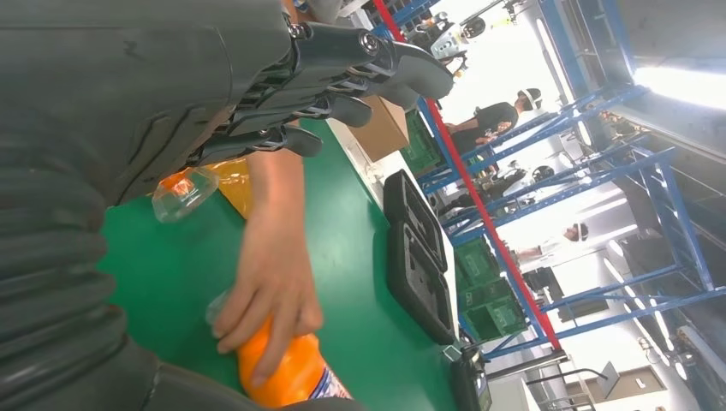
**Question:** How far does the camera sit from the bottle near (287, 376)? Round it.
**Answer:** About 0.35 m

**Question:** Estimate the camera's range to pixel (149, 342). Round it.
**Answer:** About 0.31 m

**Question:** From this vantage point, how far off is pixel (234, 323)? Round it.
**Answer:** About 0.35 m

**Question:** Kindly provide the distance between pixel (149, 342) and the bottle near (287, 376). Round it.
**Answer:** About 0.12 m

